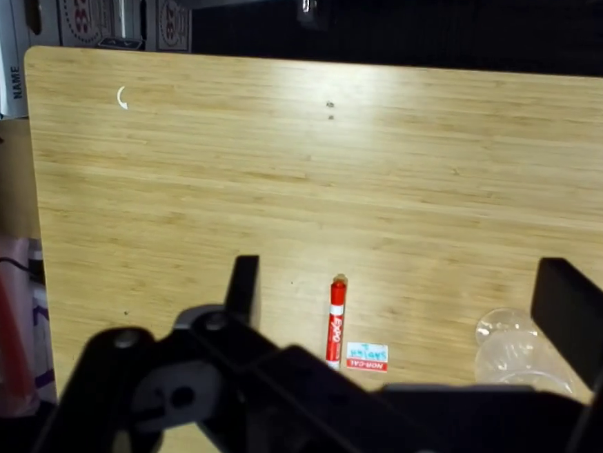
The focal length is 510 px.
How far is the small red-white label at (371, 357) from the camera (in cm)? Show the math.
Real span ≈ 5.3 cm
Edge pixels: (345, 354), (388, 359)
Apparent span = √((388 − 345)² + (359 − 354)²) = 43 px
Distance = focal length × real span ÷ apparent span = 510 × 5.3 ÷ 43 = 62.9 cm
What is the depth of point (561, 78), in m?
0.49
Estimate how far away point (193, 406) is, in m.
0.12
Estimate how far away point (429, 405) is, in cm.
9.2
